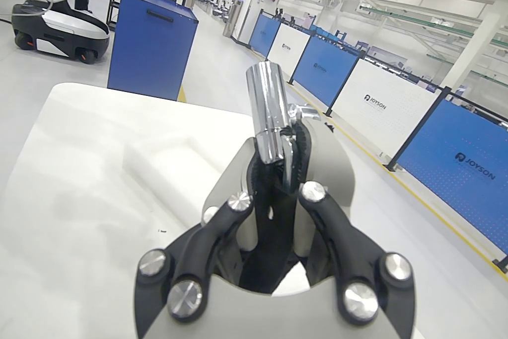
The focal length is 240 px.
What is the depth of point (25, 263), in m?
0.248
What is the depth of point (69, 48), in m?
2.085
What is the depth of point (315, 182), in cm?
9.6
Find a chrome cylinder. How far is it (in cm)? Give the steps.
Position in the image: (265, 83)
Endpoints: (252, 114), (287, 109)
Size in pixels = √((287 - 252)² + (114 - 109)²) = 35 px
Physical size ≈ 1.7 cm
Depth = focal length · physical size / size in pixels = 240 · 1.7 / 35 = 11.7 cm
